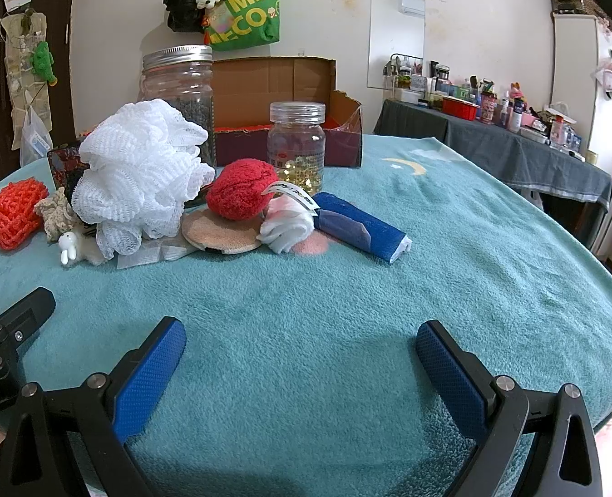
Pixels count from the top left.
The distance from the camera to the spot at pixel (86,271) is 13.4 cm.
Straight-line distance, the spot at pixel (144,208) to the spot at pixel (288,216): 7.8 cm.
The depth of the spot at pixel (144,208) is 12.3 cm.
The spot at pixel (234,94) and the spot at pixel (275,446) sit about 54.1 cm from each other.
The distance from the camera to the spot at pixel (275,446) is 7.1 cm.
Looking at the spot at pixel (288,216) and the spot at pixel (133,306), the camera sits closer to the spot at pixel (133,306).
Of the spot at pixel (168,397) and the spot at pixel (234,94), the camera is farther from the spot at pixel (234,94).
